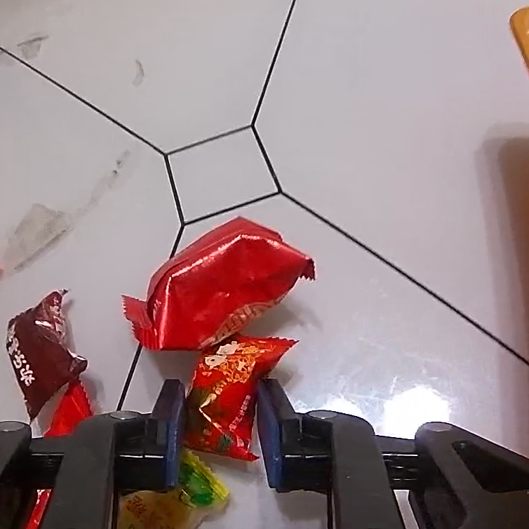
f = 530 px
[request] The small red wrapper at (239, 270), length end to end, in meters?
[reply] It's about 0.058 meters long.
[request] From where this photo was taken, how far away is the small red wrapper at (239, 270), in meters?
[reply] Depth: 0.175 meters.
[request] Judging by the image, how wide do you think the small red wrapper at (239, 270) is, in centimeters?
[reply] Looks like 3.4 centimeters.
